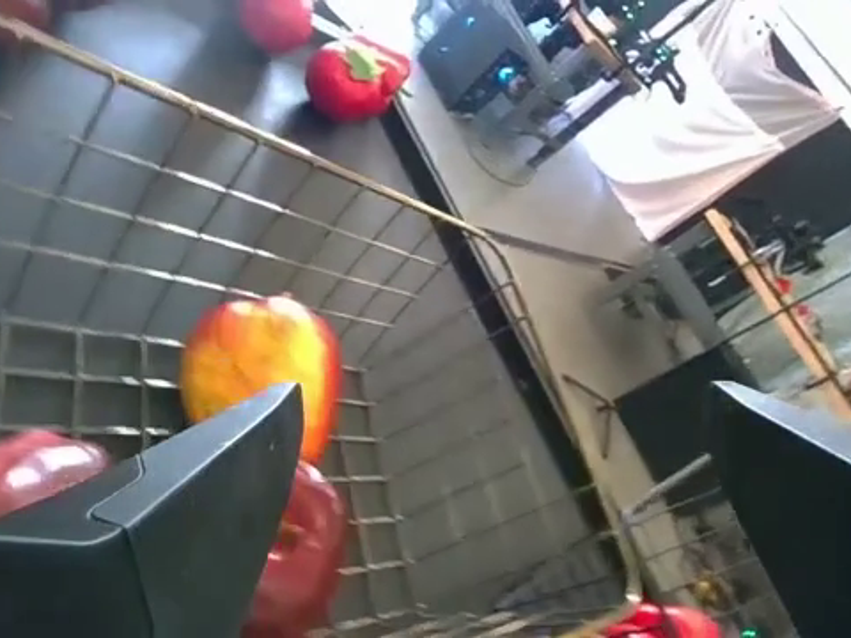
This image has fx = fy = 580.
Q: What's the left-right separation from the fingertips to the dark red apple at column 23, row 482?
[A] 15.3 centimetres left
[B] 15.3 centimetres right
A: [A] 15.3 centimetres left
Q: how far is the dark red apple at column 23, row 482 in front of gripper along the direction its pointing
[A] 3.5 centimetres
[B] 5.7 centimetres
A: [B] 5.7 centimetres
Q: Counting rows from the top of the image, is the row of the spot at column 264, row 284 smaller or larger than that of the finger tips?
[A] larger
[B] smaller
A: [B] smaller
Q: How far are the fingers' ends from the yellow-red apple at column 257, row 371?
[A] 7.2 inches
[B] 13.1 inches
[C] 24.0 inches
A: [A] 7.2 inches
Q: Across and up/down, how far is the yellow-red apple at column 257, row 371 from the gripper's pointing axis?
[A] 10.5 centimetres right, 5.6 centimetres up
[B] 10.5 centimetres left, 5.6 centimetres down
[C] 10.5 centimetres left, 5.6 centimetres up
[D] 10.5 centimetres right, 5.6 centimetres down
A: [B] 10.5 centimetres left, 5.6 centimetres down
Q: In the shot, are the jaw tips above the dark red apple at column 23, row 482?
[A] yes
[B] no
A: [A] yes
